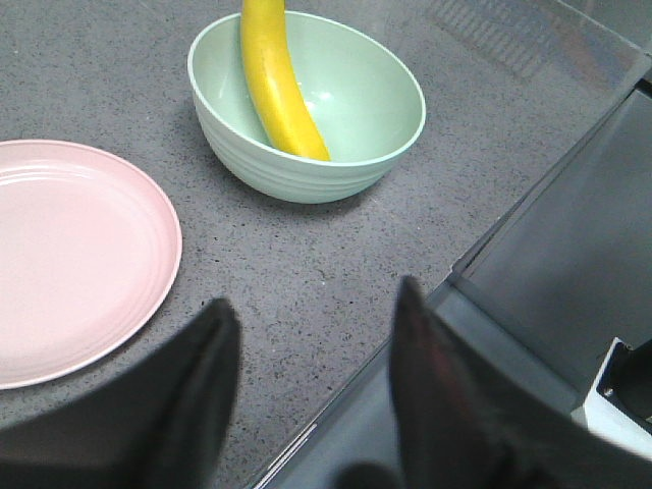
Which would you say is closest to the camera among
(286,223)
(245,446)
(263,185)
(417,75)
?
(245,446)

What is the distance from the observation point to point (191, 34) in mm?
580

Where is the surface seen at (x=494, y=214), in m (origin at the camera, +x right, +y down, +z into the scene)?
(0.168, -0.007, 0.503)

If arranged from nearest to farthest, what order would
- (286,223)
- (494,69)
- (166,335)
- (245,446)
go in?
(245,446), (166,335), (286,223), (494,69)

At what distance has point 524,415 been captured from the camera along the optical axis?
0.248ft

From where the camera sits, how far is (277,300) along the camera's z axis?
0.384 metres

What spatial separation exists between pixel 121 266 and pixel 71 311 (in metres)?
0.045

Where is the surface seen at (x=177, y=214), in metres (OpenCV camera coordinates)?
(-0.123, -0.006, 0.412)

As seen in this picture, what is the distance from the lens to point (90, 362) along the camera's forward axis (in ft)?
1.001

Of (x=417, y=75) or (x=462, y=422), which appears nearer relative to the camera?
(x=462, y=422)

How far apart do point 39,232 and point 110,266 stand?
5.9 centimetres

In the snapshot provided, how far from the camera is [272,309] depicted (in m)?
0.378

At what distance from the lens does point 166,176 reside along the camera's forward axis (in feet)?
1.424

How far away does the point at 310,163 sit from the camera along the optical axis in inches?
13.84

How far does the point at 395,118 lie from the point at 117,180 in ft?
0.797

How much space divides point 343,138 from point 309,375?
0.238m

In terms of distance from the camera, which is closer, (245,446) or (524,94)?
(245,446)

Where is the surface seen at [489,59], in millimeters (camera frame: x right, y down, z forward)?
(228, -227, 704)

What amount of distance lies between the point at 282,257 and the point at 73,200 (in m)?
0.168

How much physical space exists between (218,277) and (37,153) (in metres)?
0.171

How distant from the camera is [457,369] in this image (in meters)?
0.088

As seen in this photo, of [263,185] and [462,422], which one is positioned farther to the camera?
[263,185]

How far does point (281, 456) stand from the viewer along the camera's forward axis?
0.317m
